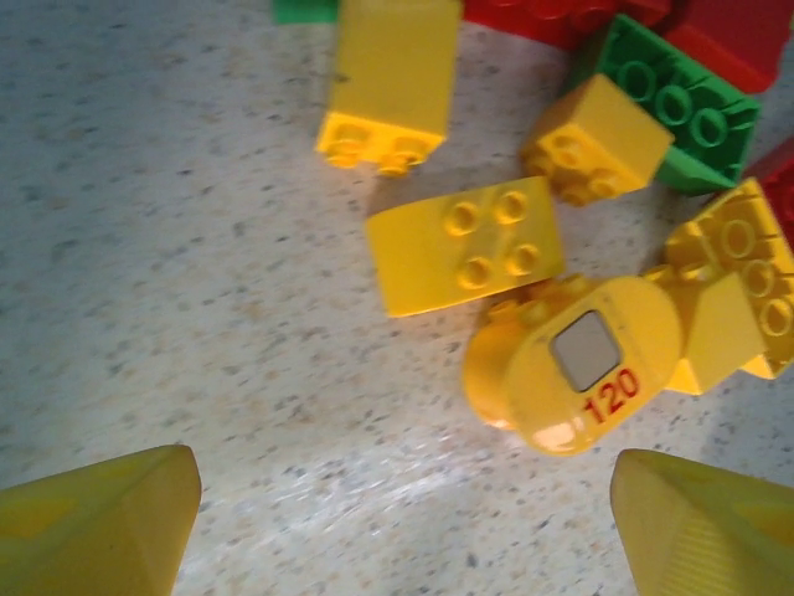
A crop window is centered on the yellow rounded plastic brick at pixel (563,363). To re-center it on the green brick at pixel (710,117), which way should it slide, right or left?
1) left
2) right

2)

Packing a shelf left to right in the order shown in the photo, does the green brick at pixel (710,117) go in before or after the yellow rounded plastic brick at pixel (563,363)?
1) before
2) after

2)

